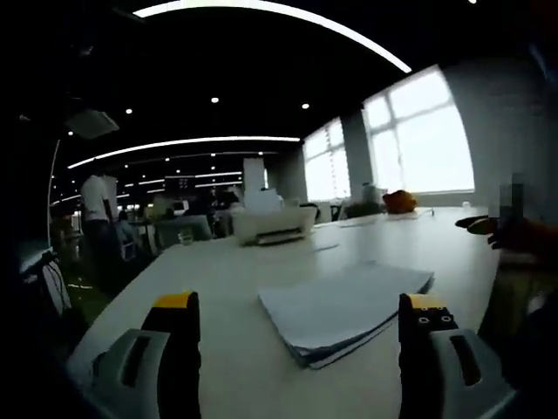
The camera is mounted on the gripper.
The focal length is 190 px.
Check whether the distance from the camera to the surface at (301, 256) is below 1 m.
yes
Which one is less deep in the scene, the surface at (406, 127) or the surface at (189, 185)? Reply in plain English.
Should be the surface at (406, 127).
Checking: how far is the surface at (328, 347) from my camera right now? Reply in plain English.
The surface at (328, 347) sits about 0.17 m away.
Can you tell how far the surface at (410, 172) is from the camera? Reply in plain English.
Somewhere near 2.26 m.
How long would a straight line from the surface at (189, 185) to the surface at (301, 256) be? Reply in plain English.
roughly 2.97 m
